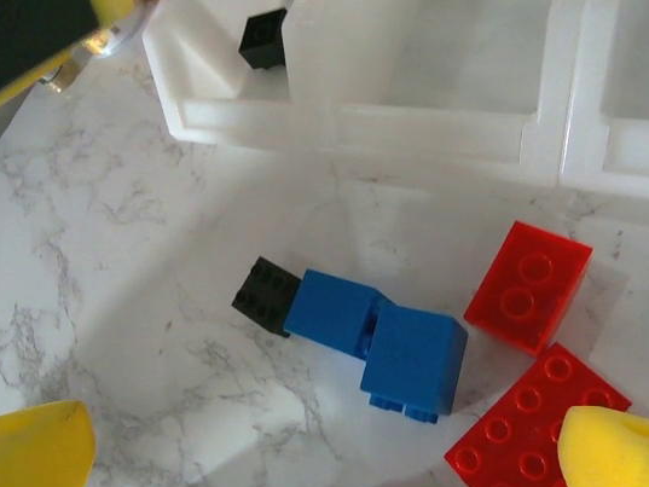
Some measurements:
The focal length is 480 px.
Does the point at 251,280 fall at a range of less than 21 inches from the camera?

Yes

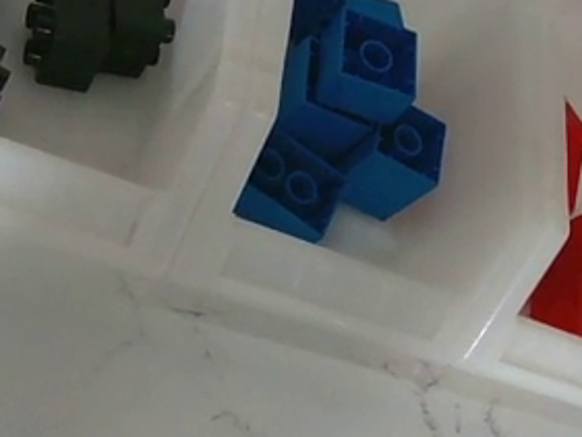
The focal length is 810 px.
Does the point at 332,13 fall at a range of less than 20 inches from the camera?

Yes

